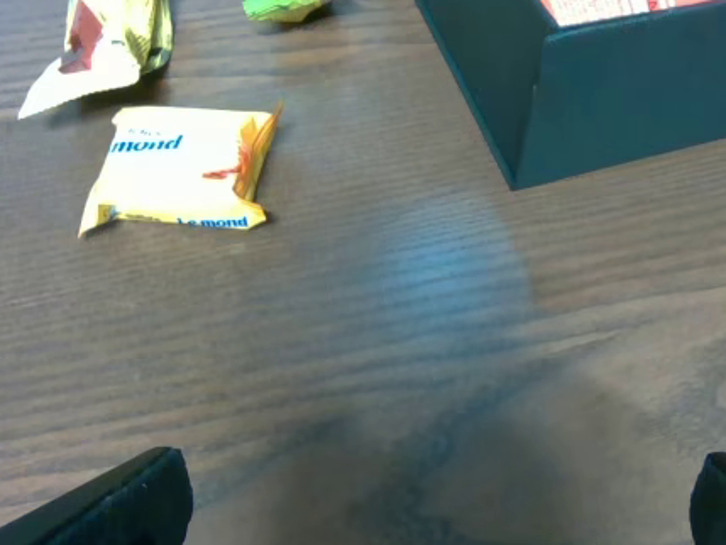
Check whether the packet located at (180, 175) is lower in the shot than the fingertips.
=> No
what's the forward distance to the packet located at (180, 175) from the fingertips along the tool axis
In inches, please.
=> 5.5 inches
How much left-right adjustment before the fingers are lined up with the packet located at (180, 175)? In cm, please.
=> Left: 10.0 centimetres
